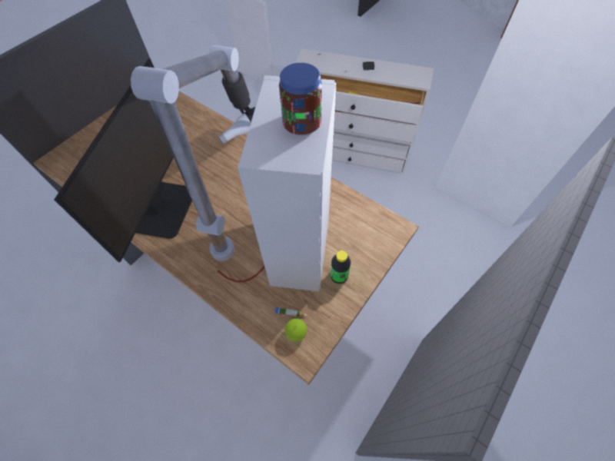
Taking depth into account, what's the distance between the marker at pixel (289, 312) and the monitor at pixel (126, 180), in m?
0.604
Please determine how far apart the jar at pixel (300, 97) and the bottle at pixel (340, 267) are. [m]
0.558
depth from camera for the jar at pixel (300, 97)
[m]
0.639
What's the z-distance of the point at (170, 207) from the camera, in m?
1.309
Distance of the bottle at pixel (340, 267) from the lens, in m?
1.073
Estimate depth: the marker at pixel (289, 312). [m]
1.101
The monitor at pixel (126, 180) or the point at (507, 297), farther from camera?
monitor at pixel (126, 180)
